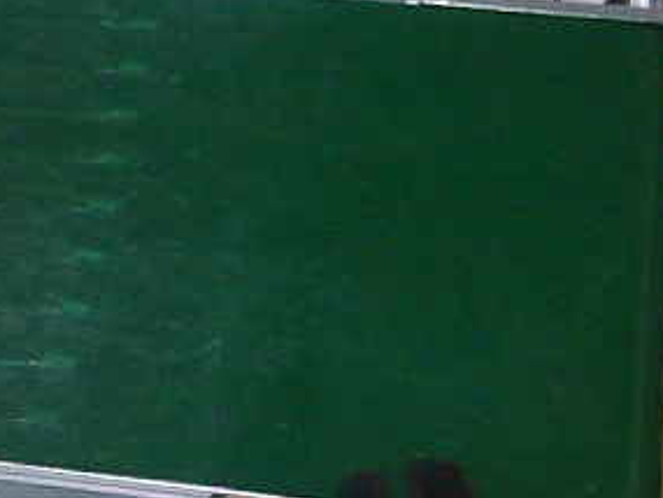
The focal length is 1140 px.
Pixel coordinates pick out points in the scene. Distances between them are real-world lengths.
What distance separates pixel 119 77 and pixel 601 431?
166 millimetres

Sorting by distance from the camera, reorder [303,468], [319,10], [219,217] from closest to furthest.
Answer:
1. [303,468]
2. [219,217]
3. [319,10]

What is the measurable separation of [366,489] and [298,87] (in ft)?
0.754

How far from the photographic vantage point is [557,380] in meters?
0.288

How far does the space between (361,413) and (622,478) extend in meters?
0.066

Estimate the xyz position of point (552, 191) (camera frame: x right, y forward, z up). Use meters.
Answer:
(0.060, 0.308, 0.015)

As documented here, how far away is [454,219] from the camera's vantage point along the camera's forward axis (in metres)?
0.307

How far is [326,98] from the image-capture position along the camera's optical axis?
0.325m

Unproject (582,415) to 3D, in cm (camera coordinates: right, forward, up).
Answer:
(6.3, 28.4, -4.2)

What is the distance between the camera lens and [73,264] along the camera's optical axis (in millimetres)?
311

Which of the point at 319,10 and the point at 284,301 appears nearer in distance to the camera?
the point at 284,301

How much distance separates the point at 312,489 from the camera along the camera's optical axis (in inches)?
11.12

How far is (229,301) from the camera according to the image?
30.3 cm

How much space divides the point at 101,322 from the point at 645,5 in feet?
0.583

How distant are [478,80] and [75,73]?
11.5 cm

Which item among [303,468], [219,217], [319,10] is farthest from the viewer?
[319,10]

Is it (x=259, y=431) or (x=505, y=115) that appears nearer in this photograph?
(x=259, y=431)

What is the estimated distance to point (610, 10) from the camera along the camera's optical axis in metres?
0.328

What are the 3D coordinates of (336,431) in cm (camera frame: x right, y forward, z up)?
(0.1, 28.8, -4.6)

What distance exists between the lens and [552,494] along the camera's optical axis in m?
0.277

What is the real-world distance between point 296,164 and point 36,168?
0.237ft

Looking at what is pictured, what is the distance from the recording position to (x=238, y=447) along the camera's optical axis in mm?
288
